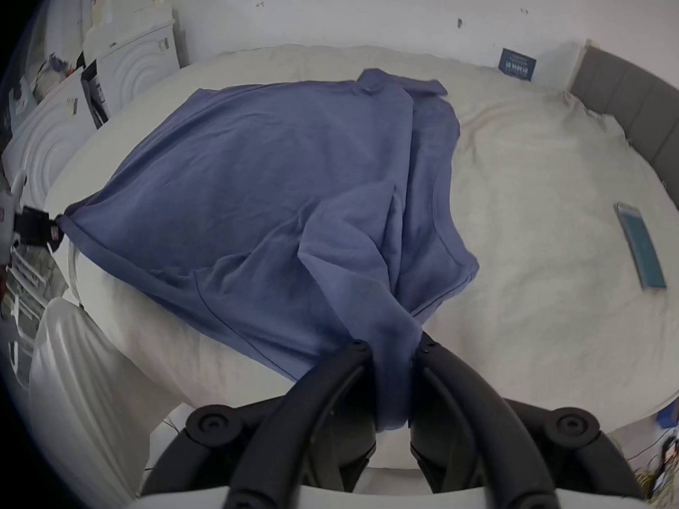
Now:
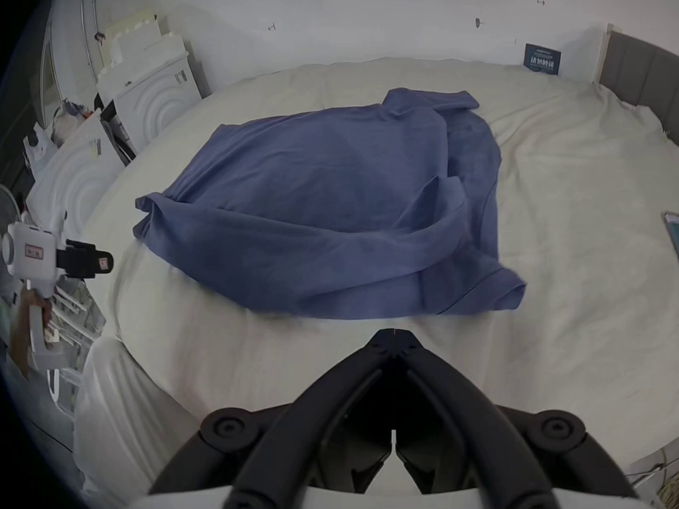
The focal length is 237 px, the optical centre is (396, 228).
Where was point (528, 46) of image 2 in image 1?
[504, 51]
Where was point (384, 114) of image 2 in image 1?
[357, 89]
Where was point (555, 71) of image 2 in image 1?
[528, 78]
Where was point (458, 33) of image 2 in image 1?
[439, 31]
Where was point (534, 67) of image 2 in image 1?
[508, 72]
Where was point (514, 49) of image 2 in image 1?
[491, 53]
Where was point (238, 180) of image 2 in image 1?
[211, 136]
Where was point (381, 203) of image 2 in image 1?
[344, 159]
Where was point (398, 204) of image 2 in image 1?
[360, 161]
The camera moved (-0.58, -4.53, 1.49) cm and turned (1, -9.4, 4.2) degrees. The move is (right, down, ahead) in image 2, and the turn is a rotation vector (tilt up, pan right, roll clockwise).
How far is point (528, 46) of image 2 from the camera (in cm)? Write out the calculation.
In image 1: (504, 51)
Lens distortion: too large to triangulate
Estimated depth ≈ 73.0 cm
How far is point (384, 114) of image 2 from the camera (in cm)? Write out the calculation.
In image 1: (357, 89)
Lens distortion: too large to triangulate
Estimated depth ≈ 37.7 cm
